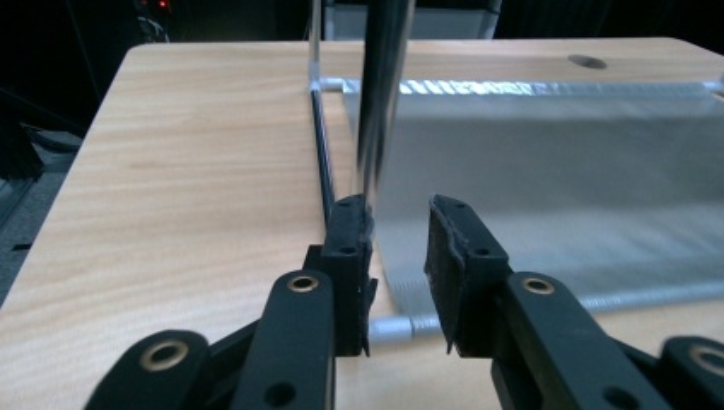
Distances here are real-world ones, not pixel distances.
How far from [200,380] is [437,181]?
22.9 centimetres

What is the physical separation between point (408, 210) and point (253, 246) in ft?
0.322

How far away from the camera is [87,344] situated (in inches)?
6.28

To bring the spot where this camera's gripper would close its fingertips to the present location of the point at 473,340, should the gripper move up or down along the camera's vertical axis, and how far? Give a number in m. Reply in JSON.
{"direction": "down", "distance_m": 0.022}

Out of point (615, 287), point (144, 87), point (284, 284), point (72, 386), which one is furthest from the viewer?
point (144, 87)

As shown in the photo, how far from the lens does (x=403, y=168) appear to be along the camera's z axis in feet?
0.898

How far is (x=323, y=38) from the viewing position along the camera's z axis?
155.9 cm

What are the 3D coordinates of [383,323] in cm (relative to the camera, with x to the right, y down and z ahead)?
(1.0, 5.7, 17.9)

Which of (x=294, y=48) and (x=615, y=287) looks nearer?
(x=615, y=287)

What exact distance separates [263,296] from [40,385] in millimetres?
91

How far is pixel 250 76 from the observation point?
37.1 cm

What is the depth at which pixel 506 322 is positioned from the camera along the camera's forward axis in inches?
2.76

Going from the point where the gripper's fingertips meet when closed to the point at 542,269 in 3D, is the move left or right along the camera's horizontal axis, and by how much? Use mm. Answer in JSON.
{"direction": "right", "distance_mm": 94}

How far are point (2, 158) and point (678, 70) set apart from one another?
5.026 ft

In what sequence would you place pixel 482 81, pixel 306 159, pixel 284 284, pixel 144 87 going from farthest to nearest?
1. pixel 482 81
2. pixel 144 87
3. pixel 306 159
4. pixel 284 284

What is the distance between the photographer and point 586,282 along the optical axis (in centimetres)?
20.8

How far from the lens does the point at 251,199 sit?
9.32 inches

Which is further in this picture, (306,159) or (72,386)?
(306,159)

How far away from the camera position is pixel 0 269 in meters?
0.857

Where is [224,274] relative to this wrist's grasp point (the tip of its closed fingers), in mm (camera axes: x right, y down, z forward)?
(-81, 28, 79)

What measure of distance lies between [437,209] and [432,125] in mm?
236

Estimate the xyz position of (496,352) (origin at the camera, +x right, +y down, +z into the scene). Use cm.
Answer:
(2.8, 3.1, 7.7)

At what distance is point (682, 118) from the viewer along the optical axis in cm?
37.8

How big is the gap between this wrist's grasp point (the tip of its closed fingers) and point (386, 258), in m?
0.098

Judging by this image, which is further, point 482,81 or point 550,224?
point 482,81

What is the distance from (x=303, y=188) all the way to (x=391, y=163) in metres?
0.071

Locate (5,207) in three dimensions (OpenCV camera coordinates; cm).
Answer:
(-95.3, 0.5, 98.4)
